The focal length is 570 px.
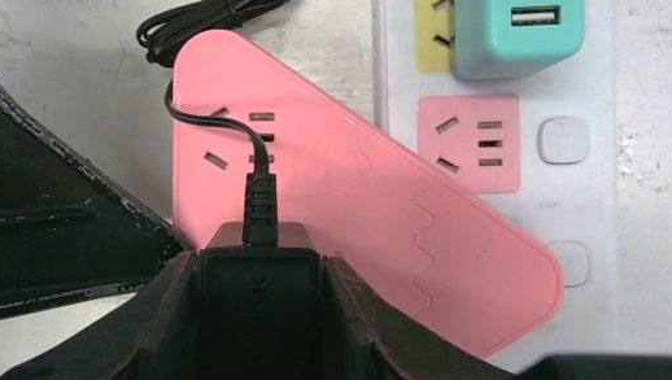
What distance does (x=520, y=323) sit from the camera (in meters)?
0.17

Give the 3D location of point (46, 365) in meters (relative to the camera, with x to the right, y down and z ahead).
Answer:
(-0.040, 0.024, 0.073)

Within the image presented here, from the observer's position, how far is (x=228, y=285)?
0.409 ft

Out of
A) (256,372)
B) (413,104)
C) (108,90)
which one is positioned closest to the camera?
(256,372)

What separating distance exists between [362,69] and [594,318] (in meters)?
0.12

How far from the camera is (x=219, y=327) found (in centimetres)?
12.4

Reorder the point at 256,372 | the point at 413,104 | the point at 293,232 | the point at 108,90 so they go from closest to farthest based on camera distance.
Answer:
the point at 256,372, the point at 293,232, the point at 413,104, the point at 108,90

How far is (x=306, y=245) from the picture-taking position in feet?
0.46

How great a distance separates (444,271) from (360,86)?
90mm

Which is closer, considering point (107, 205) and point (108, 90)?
point (107, 205)

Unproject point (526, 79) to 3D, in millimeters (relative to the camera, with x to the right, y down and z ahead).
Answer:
(63, -37, 198)

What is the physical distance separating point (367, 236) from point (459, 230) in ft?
0.09

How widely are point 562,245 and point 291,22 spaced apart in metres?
0.13

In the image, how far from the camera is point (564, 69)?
7.85 inches

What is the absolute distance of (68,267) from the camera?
14.1 cm

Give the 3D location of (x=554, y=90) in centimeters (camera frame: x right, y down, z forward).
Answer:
(7.3, -3.4, 19.9)

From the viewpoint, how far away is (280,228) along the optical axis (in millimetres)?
157

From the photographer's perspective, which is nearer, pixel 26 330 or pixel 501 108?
pixel 501 108

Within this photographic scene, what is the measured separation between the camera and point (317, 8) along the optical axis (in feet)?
0.74

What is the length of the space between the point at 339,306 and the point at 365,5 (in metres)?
0.15

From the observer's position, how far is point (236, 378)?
12.5 centimetres

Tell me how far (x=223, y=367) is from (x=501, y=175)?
0.12 meters

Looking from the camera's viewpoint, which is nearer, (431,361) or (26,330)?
(431,361)
